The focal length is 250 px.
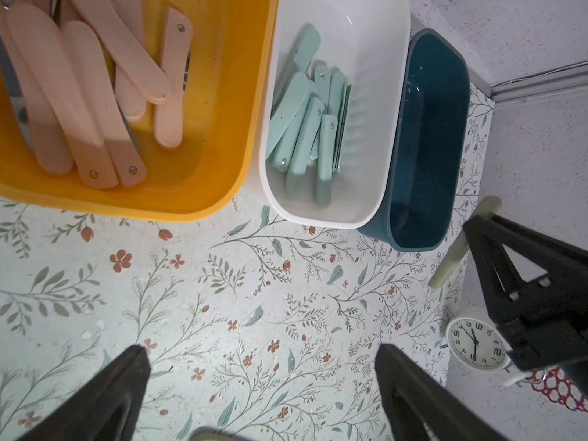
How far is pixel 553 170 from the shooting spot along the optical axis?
0.592 meters

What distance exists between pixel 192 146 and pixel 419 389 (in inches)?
8.46

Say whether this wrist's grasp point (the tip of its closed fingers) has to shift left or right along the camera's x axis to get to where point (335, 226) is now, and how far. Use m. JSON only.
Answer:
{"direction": "right", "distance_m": 0.047}

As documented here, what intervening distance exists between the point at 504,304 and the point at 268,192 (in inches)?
8.02

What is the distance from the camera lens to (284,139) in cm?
24.8

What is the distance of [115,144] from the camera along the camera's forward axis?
16.7cm

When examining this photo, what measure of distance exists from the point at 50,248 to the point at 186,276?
101 millimetres

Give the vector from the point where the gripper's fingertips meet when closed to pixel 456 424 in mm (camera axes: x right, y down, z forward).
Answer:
(45, -9, -38)

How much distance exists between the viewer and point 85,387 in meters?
0.067

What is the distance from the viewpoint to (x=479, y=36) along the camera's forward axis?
46.0cm

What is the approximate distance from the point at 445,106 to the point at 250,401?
0.468m

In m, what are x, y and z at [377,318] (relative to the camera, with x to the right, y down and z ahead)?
(0.128, 0.145, 0.407)

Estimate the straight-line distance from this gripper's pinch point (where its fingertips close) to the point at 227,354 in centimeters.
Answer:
19.3

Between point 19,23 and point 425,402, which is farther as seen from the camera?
point 19,23

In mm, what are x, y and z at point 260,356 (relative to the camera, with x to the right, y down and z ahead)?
(-41, 146, 283)

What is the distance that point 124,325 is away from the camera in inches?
7.70

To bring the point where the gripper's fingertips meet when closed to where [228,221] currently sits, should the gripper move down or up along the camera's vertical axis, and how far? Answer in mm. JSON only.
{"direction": "up", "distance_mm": 49}

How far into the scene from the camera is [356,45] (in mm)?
296

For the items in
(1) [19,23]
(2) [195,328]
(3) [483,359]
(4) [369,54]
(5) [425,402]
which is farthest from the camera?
(3) [483,359]

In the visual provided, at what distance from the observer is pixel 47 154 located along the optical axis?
0.147 metres

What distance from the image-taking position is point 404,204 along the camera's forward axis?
422 millimetres

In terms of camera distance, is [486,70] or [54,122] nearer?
[54,122]

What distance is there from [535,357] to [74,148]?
1.141 ft

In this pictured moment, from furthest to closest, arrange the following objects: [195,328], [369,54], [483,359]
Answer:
[483,359] → [369,54] → [195,328]

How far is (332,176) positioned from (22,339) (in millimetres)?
314

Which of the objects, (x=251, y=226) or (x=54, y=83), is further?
(x=251, y=226)

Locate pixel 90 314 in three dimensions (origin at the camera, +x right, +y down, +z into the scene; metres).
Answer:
(-0.162, 0.070, 0.181)
